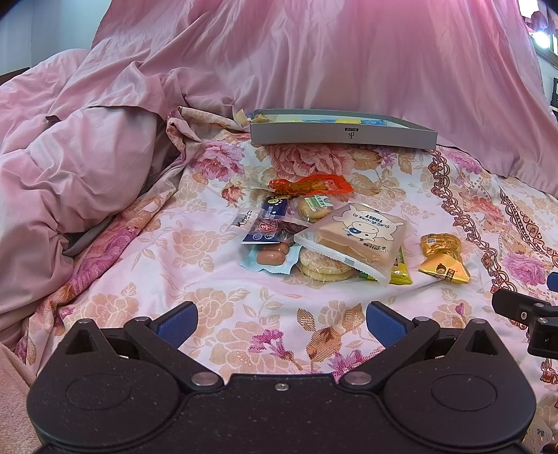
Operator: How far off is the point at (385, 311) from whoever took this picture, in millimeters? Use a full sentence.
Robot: The depth of the point at (385, 311) is 115 millimeters.
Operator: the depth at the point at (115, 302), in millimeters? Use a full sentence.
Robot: The range from the camera to the point at (115, 302) is 230 millimeters.
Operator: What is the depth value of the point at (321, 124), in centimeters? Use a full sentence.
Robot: The point at (321, 124) sits 39.0 centimeters from the camera.
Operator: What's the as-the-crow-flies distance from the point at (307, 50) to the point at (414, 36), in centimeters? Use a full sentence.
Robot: The straight-line distance between the point at (307, 50) and the point at (414, 36) is 35.2 centimeters.
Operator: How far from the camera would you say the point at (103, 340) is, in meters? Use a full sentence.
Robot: Measured from the camera, the point at (103, 340) is 0.068 meters away.
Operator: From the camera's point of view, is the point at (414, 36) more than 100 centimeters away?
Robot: no
